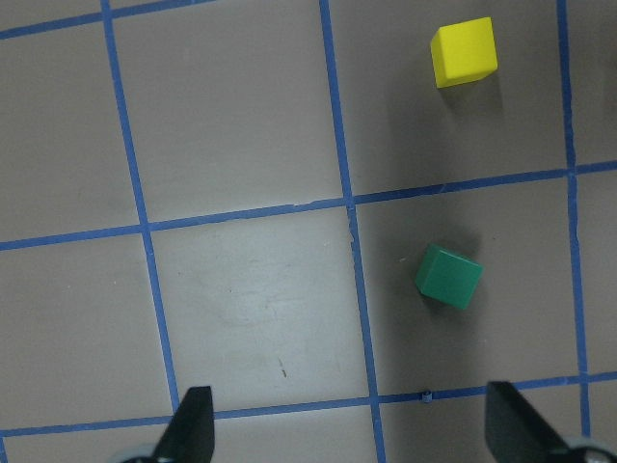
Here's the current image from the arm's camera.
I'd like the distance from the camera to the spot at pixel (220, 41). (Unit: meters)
Depth: 0.487 m.
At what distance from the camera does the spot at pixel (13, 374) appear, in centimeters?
It's about 55.5 cm away.
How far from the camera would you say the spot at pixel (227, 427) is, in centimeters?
Roughly 54.7 cm.
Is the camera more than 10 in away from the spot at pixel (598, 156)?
Yes.
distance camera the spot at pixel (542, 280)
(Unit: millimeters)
It's roughly 499 mm from the lens.
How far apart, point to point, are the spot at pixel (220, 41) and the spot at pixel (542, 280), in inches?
About 17.4 in apart.
